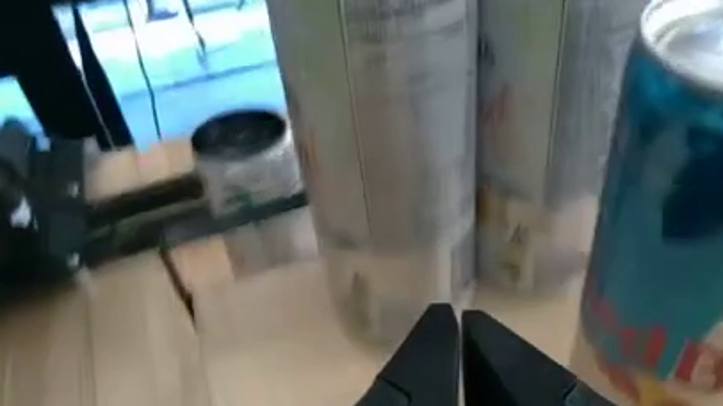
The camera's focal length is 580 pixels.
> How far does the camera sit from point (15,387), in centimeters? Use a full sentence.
Seen from the camera, point (15,387) lies at a depth of 41.0 centimeters.
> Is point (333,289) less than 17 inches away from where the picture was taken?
Yep.
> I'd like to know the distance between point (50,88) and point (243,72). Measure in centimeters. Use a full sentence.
A straight line from point (50,88) to point (243,72) would be 196.0 centimeters long.
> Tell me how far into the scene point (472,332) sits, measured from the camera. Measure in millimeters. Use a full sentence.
Point (472,332) lies at roughly 88 millimeters from the camera.
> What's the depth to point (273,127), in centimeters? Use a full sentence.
The range from the camera to point (273,127) is 33.8 centimeters.
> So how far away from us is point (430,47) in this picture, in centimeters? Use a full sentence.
The depth of point (430,47) is 14.4 centimeters.
